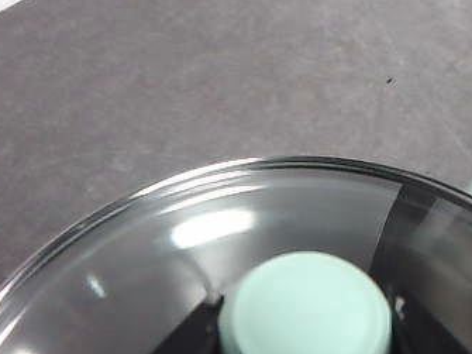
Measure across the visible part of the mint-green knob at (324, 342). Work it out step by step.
Real span ≈ 2.8 cm
Opposite edges: (221, 342), (388, 342)
Apparent span = 388 - 221 = 167 px
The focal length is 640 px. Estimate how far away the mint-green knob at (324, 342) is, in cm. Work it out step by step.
Distance from the camera = focal length · real span / apparent span = 640 · 2.8 / 167 = 10.7 cm
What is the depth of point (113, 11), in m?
0.50
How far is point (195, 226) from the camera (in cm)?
18.3
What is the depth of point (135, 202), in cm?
18.0
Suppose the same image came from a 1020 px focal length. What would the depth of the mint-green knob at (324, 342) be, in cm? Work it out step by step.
Distance from the camera = focal length · real span / apparent span = 1020 · 2.8 / 167 = 17.1 cm
